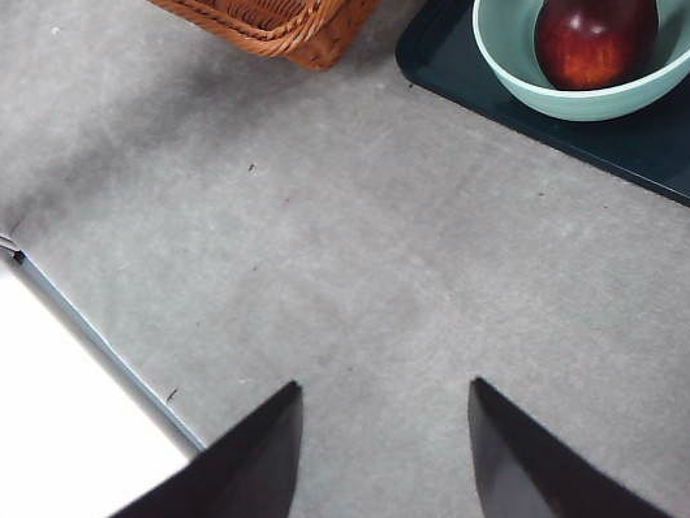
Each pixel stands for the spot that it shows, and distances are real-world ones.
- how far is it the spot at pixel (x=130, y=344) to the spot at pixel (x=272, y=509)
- That's roughly 32.5 centimeters.
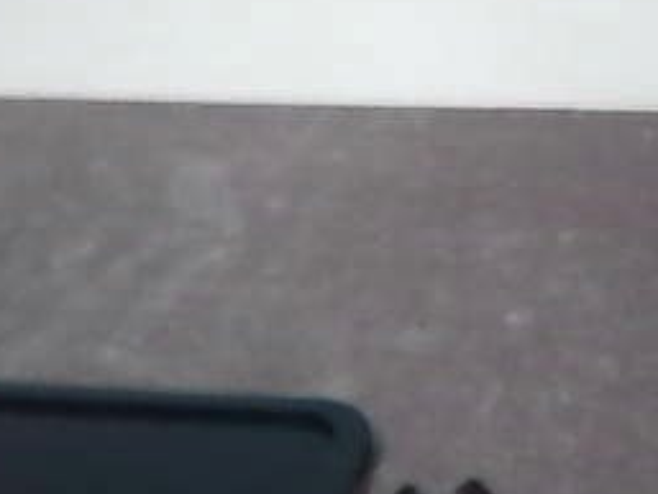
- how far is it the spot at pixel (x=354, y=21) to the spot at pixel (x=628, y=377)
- That's roughly 36.5 centimeters.
